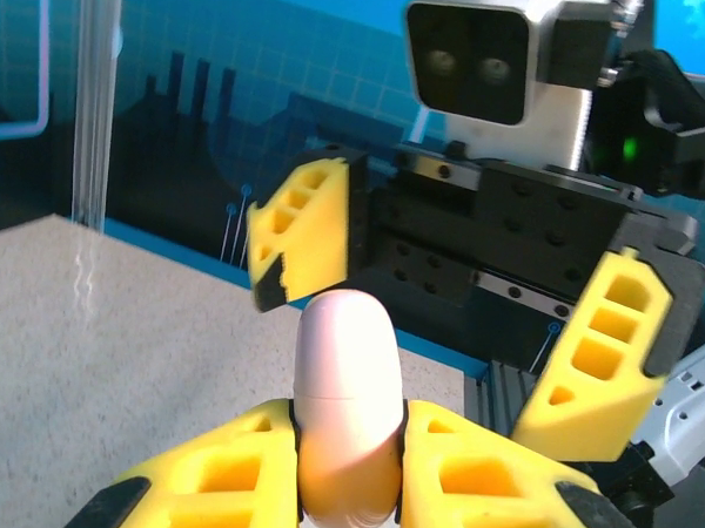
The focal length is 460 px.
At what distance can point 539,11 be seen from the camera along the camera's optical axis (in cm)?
12.2

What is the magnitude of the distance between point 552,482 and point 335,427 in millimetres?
33

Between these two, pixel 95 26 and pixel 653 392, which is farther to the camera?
pixel 95 26

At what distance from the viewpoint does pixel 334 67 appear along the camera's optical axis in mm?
634

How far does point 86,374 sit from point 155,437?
11.1 centimetres

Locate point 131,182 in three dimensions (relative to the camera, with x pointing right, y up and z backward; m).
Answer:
(-0.378, 0.139, -0.769)

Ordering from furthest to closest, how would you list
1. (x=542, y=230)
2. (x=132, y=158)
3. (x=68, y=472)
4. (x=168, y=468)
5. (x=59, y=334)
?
(x=132, y=158)
(x=59, y=334)
(x=68, y=472)
(x=542, y=230)
(x=168, y=468)

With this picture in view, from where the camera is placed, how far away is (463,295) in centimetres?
20.5

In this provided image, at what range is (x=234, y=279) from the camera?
74.3cm

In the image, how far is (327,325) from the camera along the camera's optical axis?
0.084 m

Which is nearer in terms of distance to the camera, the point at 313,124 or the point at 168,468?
the point at 168,468

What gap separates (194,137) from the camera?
71.6 cm

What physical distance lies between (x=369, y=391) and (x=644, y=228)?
0.109m

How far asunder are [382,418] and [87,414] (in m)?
0.444

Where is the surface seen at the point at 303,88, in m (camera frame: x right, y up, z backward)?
(-0.070, 0.252, -0.653)

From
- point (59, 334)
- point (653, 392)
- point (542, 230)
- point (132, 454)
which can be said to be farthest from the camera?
point (59, 334)

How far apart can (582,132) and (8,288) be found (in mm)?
639

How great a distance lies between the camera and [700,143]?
21.0cm

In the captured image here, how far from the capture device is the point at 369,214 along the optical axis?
0.211 meters

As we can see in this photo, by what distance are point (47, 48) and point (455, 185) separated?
0.688 metres

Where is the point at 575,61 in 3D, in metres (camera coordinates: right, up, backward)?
(0.065, 0.059, -0.132)

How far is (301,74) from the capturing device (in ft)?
2.123

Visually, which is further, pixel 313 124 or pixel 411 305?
pixel 411 305
